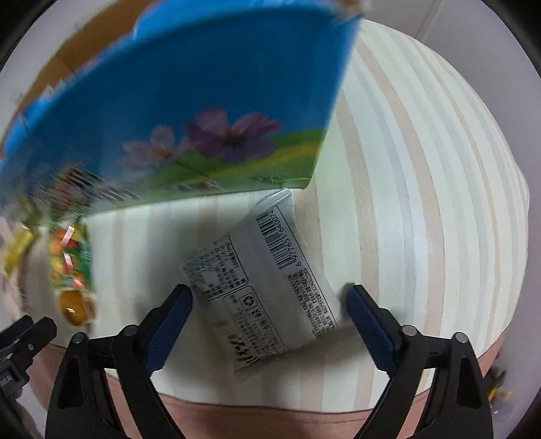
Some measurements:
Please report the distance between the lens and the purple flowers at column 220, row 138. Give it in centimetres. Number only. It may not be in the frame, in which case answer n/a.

7.1

